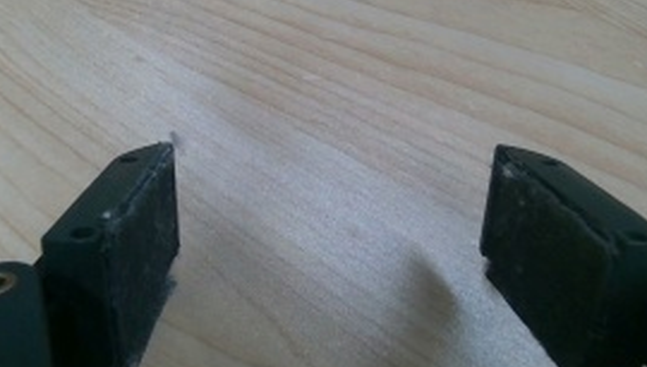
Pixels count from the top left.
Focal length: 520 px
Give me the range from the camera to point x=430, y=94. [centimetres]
14.1
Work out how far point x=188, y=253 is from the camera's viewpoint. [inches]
4.5
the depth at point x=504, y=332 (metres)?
0.117
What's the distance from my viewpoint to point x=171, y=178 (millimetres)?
92
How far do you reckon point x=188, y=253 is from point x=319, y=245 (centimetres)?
2.9
